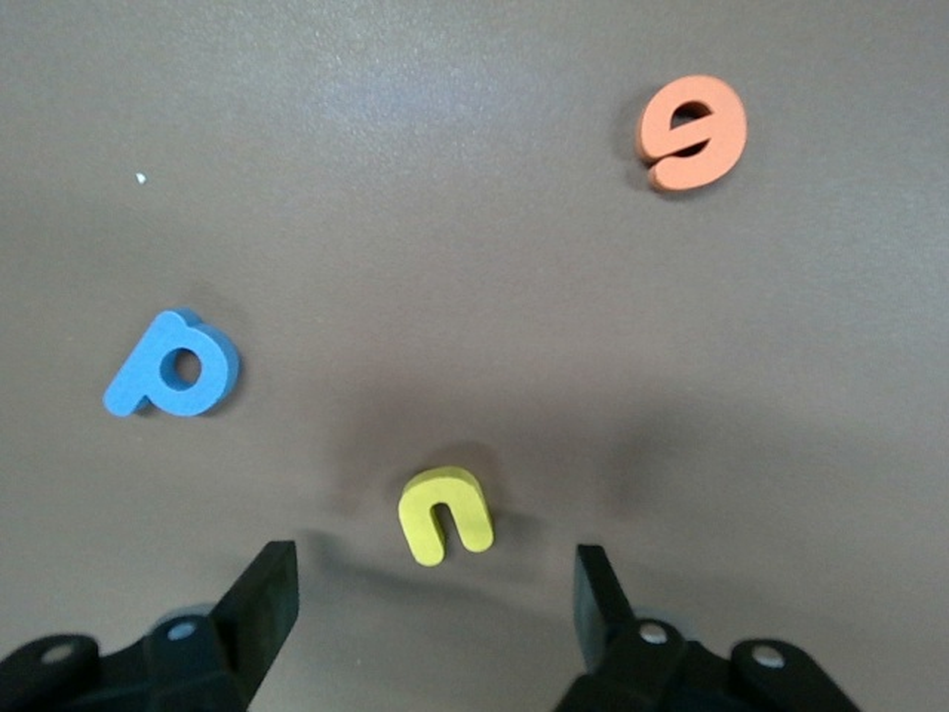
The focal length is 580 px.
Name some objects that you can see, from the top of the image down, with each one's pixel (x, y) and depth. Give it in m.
1. blue letter p: [147, 376]; 0.151 m
2. yellow letter n: [455, 488]; 0.154 m

